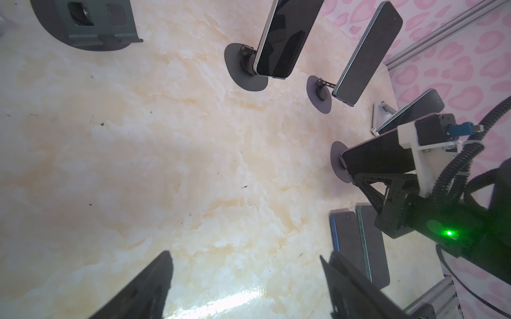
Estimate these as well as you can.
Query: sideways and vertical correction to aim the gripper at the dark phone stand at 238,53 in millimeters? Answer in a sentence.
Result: Lining up the fingers on the dark phone stand at 238,53 means moving them 13 mm left and 102 mm up.
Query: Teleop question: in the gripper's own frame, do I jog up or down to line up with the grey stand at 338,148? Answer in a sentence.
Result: For pointing at the grey stand at 338,148, the required vertical shift in the gripper's own frame is down.
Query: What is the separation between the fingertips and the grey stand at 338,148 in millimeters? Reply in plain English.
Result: Distance from the fingertips to the grey stand at 338,148: 362 mm.
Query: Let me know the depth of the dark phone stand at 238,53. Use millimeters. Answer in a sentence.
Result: The estimated depth of the dark phone stand at 238,53 from the camera is 298 mm.
